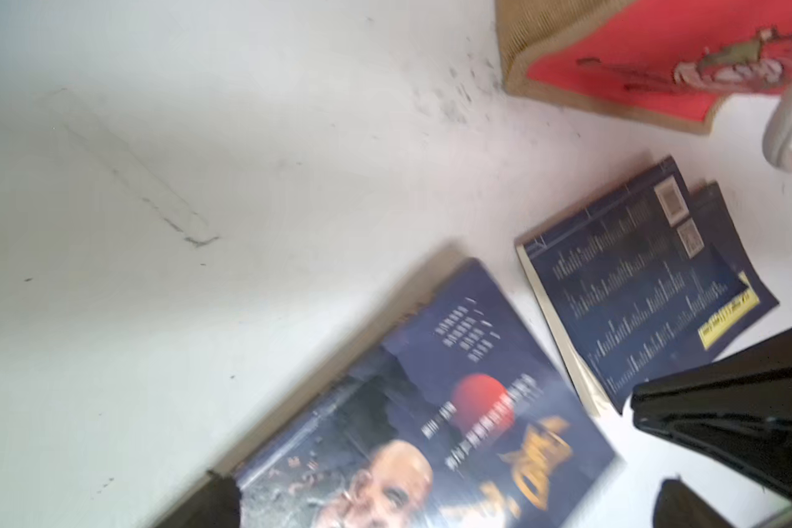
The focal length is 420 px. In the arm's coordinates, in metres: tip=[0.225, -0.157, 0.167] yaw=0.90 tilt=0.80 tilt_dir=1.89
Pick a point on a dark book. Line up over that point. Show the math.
Dark book: at (646, 298)
Where the gripper would land: (310, 410)
Error right in the image ≈ 0.247 m
Error up in the image ≈ 0.065 m
Image right, in the arm's axes = (cos(yaw), sin(yaw)) = (cos(0.90), sin(0.90)) = (0.622, 0.783)
Image up, in the arm's axes = (-sin(yaw), cos(yaw)) = (-0.783, 0.622)
Move = error right × image right + error up × image up = 0.247 × (0.622, 0.783) + 0.065 × (-0.783, 0.622) = (0.103, 0.234) m
Goal = tip + move = (0.225, -0.157) + (0.103, 0.234) = (0.328, 0.077) m
Distance to move = √(0.103² + 0.234²) = 0.256 m
Lined up already (within 0.02 m)? 0.256 ≥ 0.02, so no
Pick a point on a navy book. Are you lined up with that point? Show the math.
Navy book: at (409, 496)
Where the gripper would land: (310, 410)
Error right in the image ≈ 0.056 m
Error up in the image ≈ -0.048 m
Image right, in the arm's axes = (cos(yaw), sin(yaw)) = (cos(0.90), sin(0.90)) = (0.622, 0.783)
Image up, in the arm's axes = (-sin(yaw), cos(yaw)) = (-0.783, 0.622)
Move = error right × image right + error up × image up = 0.056 × (0.622, 0.783) + (-0.048) × (-0.783, 0.622) = (0.072, 0.014) m
Goal = tip + move = (0.225, -0.157) + (0.072, 0.014) = (0.297, -0.143) m
Distance to move = √(0.072² + 0.014²) = 0.073 m
Lined up (within 0.02 m)? 0.073 ≥ 0.02, so no
